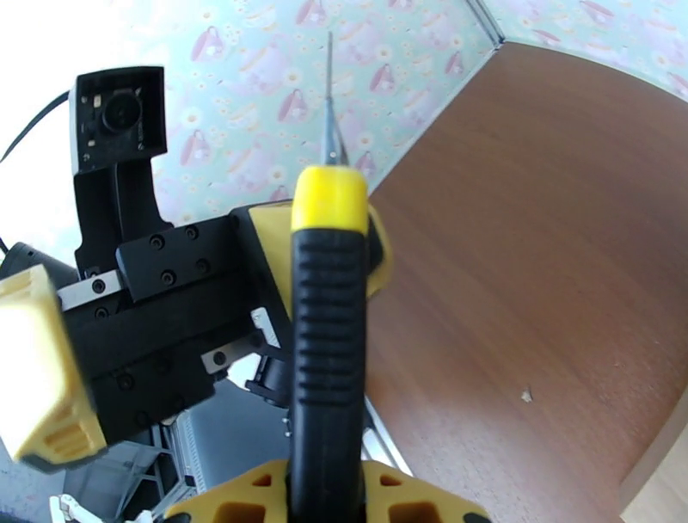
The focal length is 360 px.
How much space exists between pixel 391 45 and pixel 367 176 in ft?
0.944

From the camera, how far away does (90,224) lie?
13.1 cm

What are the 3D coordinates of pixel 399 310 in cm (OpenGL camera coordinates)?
(9.8, -3.3, -51.9)

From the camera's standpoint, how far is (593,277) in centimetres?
33.3

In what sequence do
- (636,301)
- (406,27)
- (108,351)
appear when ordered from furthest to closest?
(406,27)
(636,301)
(108,351)

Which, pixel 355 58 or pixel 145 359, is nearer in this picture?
pixel 145 359

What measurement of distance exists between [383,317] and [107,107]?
47.2cm

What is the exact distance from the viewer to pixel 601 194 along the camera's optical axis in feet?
1.148

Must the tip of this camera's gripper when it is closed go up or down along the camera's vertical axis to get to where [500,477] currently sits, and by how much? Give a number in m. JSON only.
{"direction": "down", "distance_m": 0.161}

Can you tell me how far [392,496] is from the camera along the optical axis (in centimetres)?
6.9

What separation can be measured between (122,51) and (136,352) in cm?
57.0

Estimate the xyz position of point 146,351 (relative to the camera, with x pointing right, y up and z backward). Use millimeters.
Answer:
(-68, -23, -120)

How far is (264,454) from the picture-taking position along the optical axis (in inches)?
23.84

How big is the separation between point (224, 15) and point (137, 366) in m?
0.586

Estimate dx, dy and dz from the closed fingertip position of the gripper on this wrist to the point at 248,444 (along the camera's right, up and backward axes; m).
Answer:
(-0.163, -0.254, -0.556)

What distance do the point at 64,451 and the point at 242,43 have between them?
0.617 m

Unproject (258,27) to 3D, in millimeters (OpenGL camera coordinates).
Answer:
(-122, 438, -474)

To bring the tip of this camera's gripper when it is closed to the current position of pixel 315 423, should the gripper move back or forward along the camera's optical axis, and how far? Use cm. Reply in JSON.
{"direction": "back", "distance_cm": 3.4}

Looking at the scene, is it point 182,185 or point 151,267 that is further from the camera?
point 182,185

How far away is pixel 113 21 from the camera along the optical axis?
36.7 centimetres

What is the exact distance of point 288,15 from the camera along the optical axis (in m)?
0.477

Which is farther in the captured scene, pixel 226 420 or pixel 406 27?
pixel 226 420

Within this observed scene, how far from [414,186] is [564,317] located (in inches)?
13.57

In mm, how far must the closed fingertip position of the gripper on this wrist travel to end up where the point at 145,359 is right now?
80

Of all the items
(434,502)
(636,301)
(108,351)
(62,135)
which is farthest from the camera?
(62,135)

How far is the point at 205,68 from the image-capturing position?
19.11 inches

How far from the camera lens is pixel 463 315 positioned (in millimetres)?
444
